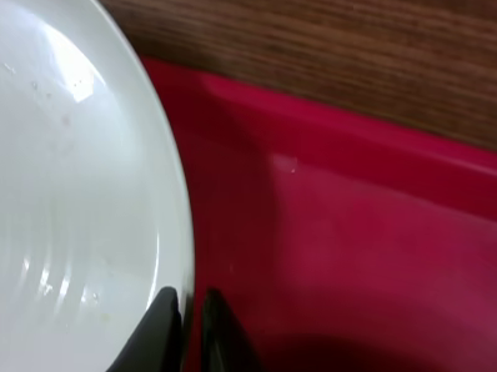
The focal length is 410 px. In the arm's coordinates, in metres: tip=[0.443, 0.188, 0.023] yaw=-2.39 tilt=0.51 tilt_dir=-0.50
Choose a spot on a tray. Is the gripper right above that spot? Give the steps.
Tray: pixel (393, 260)
Spot straight below the gripper: (206, 276)
Gap right in the picture ≈ 0.053 m
Gap up in the picture ≈ 0.007 m
Picture right, in the arm's axes = (cos(yaw), sin(yaw)) = (cos(-2.39), sin(-2.39)) = (-0.731, -0.683)
Picture up, in the arm's axes = (-sin(yaw), cos(yaw)) = (0.683, -0.731)
Move = gap right × picture right + gap up × picture up = 0.053 × (-0.731, -0.683) + 0.007 × (0.683, -0.731) = (-0.034, -0.041) m
Target = tip + move = (0.443, 0.188) + (-0.034, -0.041) = (0.409, 0.147) m
Length of the move = √((-0.034)² + (-0.041)²) = 0.053 m
Lined up (within 0.02 m)? 0.053 ≥ 0.02, so no
